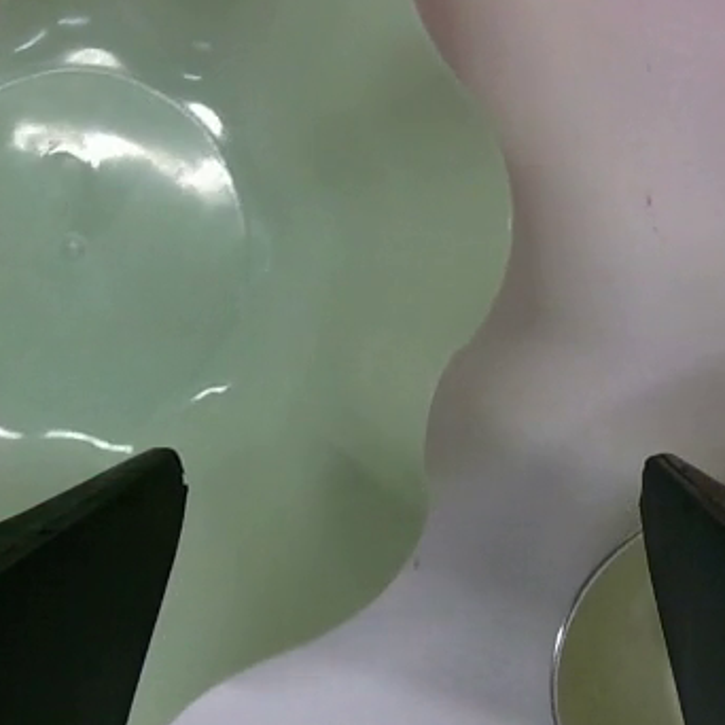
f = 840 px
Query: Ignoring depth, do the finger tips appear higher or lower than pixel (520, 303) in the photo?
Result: In the photo, the finger tips appear lower than pixel (520, 303).
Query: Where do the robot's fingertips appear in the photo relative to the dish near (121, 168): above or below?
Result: In the photo, the robot's fingertips are below the dish near (121, 168).
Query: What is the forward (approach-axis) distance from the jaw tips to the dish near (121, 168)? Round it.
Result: Still 10 centimeters.
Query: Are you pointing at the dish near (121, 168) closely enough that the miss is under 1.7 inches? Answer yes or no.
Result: No.
